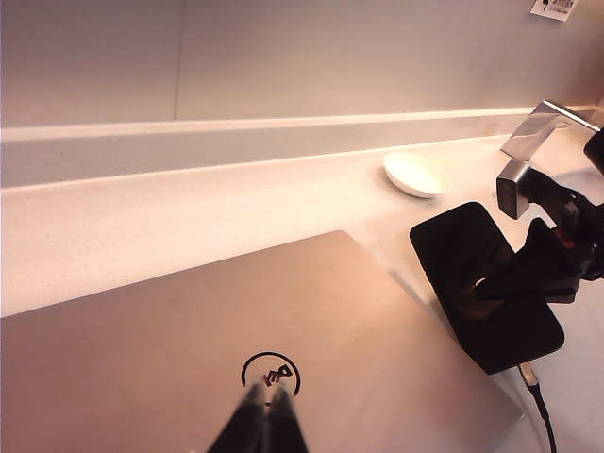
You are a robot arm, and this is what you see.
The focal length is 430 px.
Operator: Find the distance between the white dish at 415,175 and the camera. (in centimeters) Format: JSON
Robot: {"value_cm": 64}
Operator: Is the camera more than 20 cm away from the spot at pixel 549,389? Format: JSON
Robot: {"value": true}
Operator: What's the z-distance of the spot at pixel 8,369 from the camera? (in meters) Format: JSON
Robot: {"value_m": 0.25}
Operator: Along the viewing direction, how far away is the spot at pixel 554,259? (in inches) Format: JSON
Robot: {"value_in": 14}
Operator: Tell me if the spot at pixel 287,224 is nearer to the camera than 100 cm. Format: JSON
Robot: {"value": true}
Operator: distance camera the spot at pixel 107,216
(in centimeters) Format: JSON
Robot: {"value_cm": 40}
